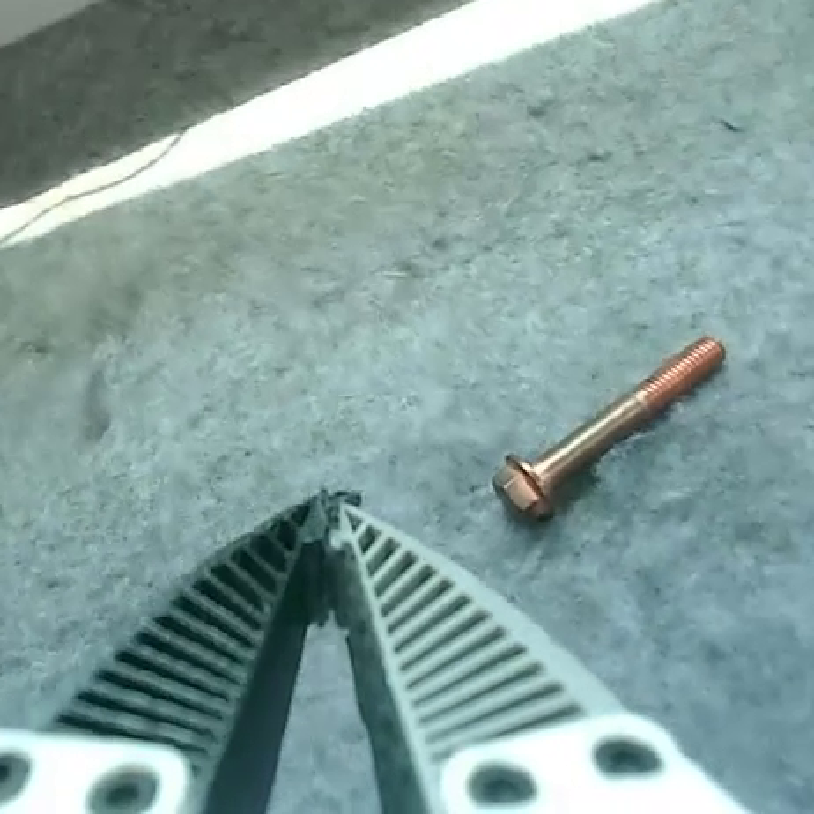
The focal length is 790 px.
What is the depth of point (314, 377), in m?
0.264
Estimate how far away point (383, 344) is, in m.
0.262
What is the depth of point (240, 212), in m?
0.305
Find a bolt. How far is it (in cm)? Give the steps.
Position in the image: (603, 430)
Opposite edges: (509, 502), (702, 337)
Size in pixels = √((702 − 509)² + (502 − 337)²) = 254 px
Real size ≈ 7.5 cm
Depth = focal length × real size ÷ size in pixels = 790 × 7.5 ÷ 254 = 23.3 cm
